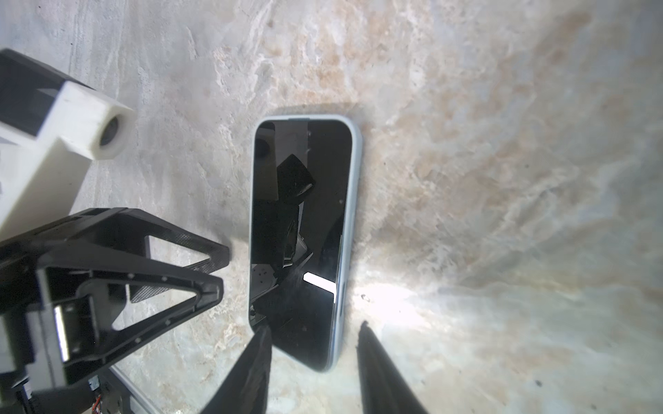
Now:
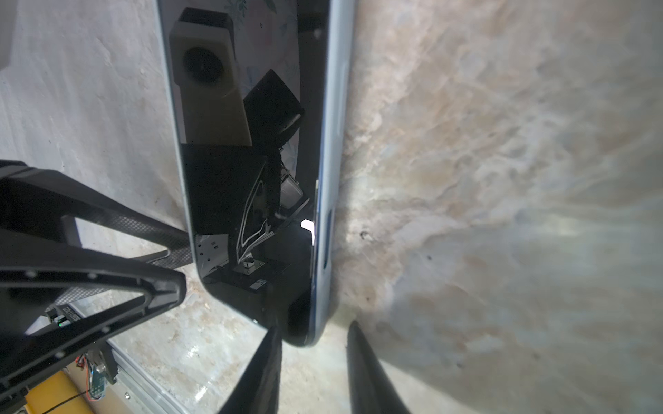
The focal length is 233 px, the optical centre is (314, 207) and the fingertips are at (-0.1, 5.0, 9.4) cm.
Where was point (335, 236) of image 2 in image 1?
[346, 296]
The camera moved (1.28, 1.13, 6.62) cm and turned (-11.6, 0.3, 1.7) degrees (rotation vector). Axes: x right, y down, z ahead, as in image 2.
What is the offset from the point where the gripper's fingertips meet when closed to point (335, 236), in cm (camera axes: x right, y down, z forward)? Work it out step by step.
In image 1: (346, 296)
Lens distortion: small
Without the rotation = (346, 296) rotated by (11.6, -0.3, -1.7) degrees = (345, 244)
Disparity in x = 345 - 335 = 10 px
Pixels from centre = 345 - 314 = 31 px
Depth = (focal length * move right - pixels from centre * move ahead) / disparity = (233 * 1.28 - 31 * 6.62) / 10 = (298.24 - 205.22) / 10 = 93.02 / 10 = 9.3 cm
Right of the camera = (x - centre x) * depth / focal length = (335 - 314) * 9.3 / 233 = 0.8 cm
Down from the camera = (y - centre y) * depth / focal length = (236 - 207) * 9.3 / 233 = 1.2 cm
Offset = (right, down, depth) - fingertips = (0.8, 1.2, 9.3) - (-0.1, 5.0, 9.4) = (0.9, -3.8, -0.1) cm
Between the fingers? no
